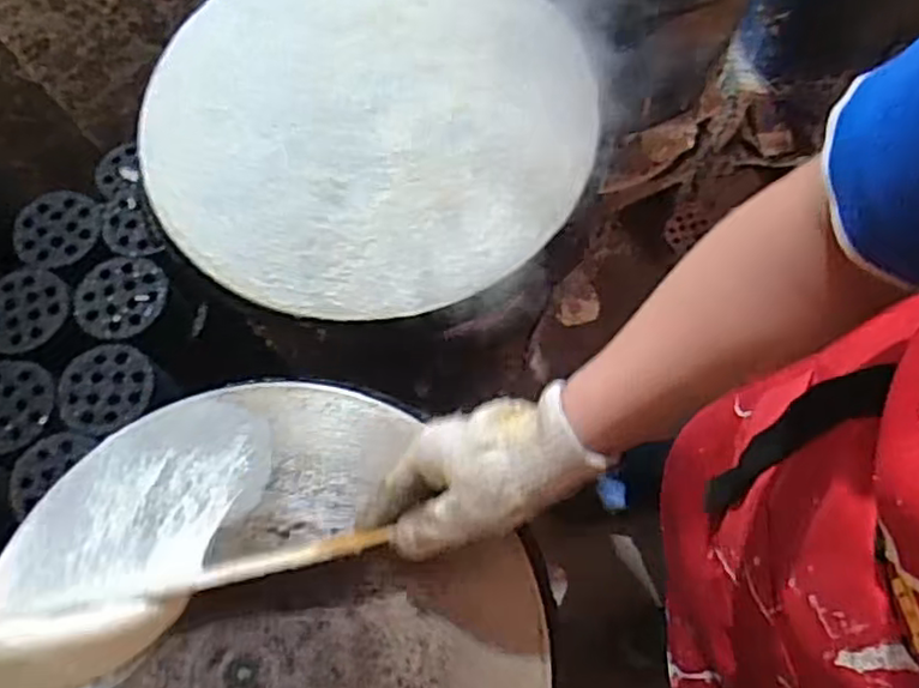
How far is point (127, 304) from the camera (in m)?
0.859
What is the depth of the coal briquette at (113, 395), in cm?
85.6
